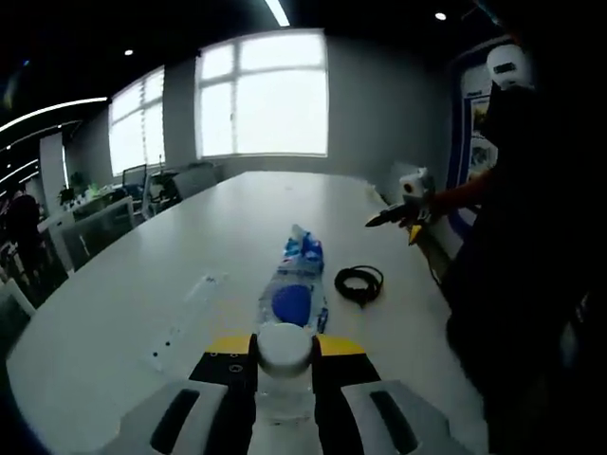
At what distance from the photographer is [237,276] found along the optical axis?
19.06 inches

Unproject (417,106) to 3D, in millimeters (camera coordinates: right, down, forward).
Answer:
(1343, -1457, 1504)

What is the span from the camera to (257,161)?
2362 mm

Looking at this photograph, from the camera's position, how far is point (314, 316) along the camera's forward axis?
36.0 cm

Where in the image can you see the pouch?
[294, 301]

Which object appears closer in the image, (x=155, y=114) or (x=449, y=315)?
(x=449, y=315)

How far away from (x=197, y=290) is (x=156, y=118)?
3620 millimetres

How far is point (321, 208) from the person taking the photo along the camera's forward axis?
34.58 inches

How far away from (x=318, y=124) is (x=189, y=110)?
6.162ft

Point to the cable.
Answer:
(358,283)

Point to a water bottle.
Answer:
[285,366]

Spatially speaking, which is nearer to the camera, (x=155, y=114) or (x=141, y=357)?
(x=141, y=357)

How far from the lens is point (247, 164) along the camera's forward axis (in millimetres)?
2414

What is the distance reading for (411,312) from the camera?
356 millimetres

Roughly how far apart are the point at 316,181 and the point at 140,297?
1202 millimetres

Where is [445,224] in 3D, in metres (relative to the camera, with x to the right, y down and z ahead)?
(1.755, -0.196, 1.846)

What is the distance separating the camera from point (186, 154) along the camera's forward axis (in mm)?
2517

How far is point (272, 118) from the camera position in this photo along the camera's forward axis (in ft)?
6.932

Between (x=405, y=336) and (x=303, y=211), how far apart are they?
2.088 feet

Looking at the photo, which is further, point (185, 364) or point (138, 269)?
point (138, 269)
